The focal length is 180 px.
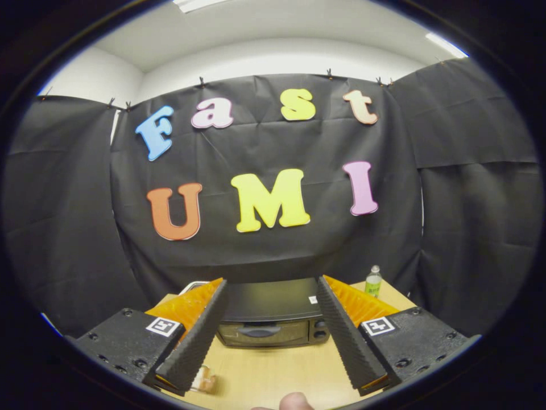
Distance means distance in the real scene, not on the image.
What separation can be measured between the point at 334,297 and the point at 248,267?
0.758 m

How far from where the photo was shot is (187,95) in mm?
869

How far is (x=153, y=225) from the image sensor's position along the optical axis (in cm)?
79.5

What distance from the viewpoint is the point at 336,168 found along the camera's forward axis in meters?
0.875

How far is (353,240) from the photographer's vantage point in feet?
2.766

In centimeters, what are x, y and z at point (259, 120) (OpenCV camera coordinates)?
(-7.3, -52.1, 88.6)

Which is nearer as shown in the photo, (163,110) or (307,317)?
(307,317)

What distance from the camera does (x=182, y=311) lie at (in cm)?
8.2

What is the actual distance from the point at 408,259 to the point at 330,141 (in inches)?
36.67

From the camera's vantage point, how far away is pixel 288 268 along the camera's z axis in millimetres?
806

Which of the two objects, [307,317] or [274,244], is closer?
[307,317]

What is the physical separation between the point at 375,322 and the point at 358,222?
2.845ft

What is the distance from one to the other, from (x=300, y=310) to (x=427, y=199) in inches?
40.18

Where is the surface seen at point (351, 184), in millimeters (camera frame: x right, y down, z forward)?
(391, -117, 855)

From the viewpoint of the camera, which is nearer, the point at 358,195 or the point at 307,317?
the point at 307,317

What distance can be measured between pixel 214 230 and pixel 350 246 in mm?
667

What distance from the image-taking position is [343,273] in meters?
0.824

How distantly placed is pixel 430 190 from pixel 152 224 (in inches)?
62.19

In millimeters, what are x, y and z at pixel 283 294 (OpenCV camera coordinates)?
(31, 310, 495)

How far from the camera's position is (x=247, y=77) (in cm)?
90.0

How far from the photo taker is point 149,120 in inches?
32.75
